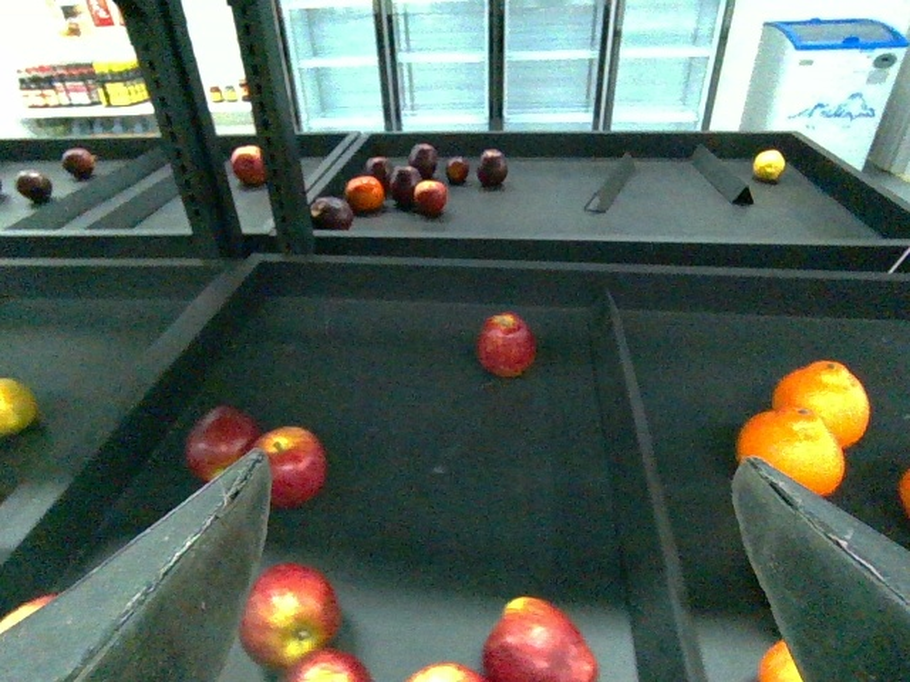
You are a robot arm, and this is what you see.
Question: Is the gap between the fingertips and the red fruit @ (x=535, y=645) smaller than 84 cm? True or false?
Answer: true

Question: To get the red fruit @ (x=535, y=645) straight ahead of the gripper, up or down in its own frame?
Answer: down

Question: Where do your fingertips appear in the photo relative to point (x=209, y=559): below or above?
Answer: above

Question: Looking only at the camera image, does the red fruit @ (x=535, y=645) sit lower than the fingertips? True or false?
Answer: true

